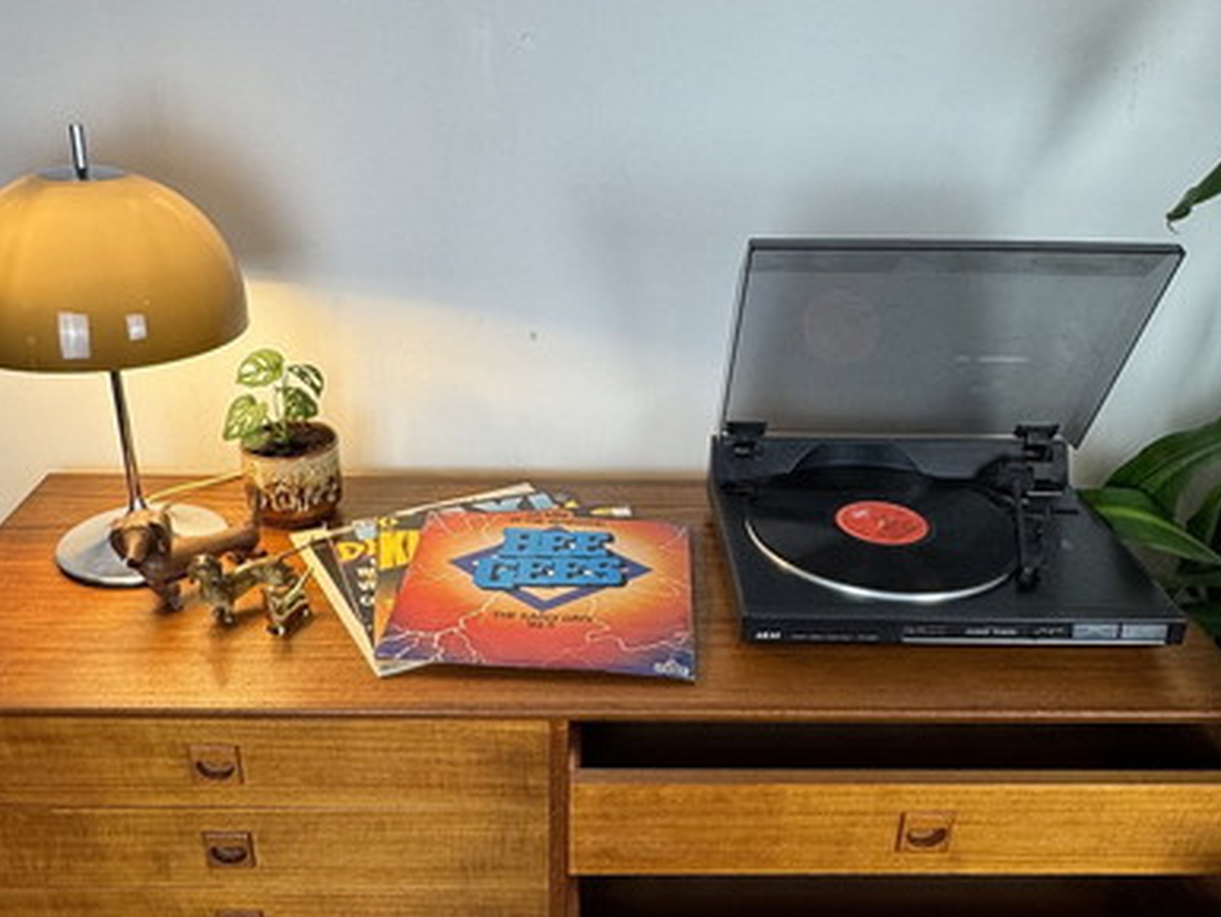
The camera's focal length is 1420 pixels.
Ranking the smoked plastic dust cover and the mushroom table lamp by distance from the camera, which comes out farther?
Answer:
The smoked plastic dust cover is deeper.
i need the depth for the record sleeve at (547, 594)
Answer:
The camera is 143 centimetres from the record sleeve at (547, 594).
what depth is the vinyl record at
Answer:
The vinyl record sits about 148 centimetres away.
